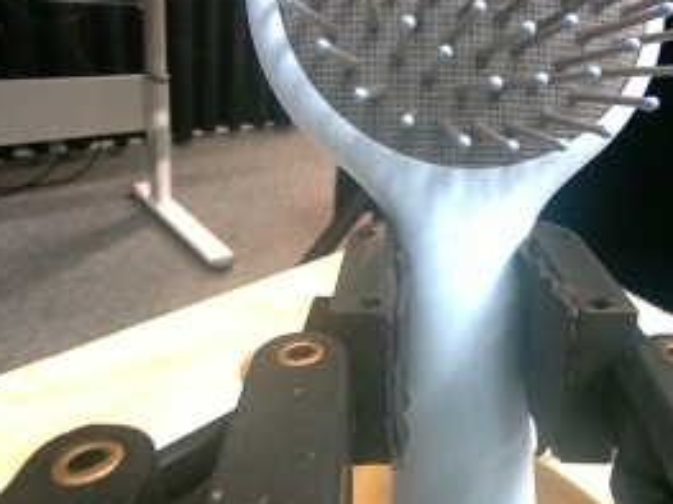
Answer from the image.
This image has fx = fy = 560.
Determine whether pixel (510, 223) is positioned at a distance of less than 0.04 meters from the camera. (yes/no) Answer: No
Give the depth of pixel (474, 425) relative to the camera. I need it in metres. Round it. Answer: 0.1
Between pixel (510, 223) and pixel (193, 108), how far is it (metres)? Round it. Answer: 2.2
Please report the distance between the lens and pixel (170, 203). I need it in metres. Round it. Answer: 1.7
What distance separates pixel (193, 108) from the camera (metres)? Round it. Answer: 2.2
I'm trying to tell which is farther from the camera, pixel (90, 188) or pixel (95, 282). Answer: pixel (90, 188)
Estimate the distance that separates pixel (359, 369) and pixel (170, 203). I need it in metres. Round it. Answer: 1.7
